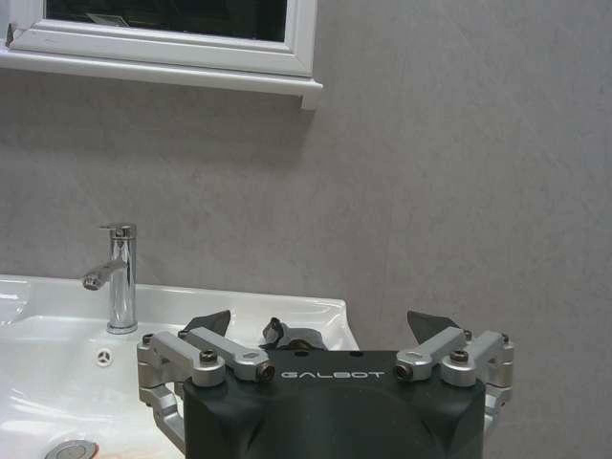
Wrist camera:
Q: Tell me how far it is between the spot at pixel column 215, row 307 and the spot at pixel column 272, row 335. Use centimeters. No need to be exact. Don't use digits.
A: Seventeen centimetres.
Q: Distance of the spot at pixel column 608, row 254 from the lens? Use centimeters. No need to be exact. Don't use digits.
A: Seventy-seven centimetres.
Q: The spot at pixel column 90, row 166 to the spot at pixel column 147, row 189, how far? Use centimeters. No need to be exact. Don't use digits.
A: Twelve centimetres.
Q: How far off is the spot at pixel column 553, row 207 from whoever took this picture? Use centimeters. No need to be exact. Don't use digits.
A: Seventy-six centimetres.
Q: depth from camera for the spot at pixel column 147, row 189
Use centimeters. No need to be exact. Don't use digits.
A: Seventy-two centimetres.
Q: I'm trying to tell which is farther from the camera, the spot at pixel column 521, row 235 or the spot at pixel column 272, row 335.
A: The spot at pixel column 521, row 235.
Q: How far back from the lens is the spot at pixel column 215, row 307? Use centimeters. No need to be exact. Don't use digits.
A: Seventy-one centimetres.
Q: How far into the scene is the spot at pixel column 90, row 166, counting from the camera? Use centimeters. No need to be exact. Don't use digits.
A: Seventy-one centimetres.
